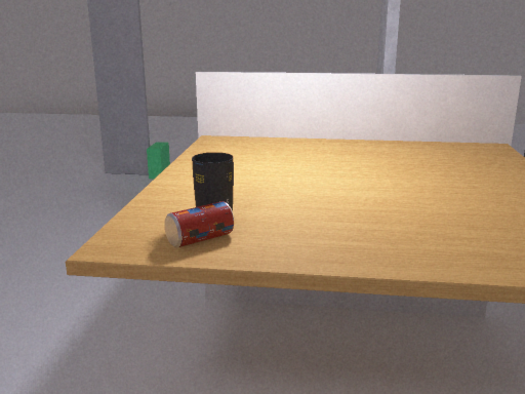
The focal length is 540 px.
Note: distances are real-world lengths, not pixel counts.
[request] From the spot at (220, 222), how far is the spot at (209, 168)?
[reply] 115 millimeters
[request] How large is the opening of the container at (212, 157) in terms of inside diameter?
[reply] 83 millimeters
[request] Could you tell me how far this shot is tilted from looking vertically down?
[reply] 71 deg
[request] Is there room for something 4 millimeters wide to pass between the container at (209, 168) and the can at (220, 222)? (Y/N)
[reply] Y
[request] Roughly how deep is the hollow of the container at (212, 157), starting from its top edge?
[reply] 134 millimeters
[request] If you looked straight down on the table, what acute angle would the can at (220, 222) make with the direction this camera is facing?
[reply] 55 deg
